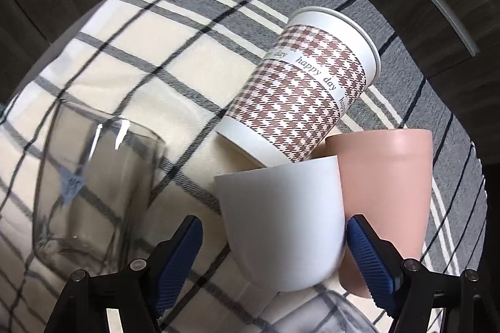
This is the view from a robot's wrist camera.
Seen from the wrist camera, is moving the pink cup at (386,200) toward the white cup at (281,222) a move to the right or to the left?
left
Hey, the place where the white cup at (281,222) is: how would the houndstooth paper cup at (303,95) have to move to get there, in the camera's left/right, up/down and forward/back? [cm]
1.2 left, 5.8 down and 1.6 back
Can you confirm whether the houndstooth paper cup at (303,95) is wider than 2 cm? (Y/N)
Y
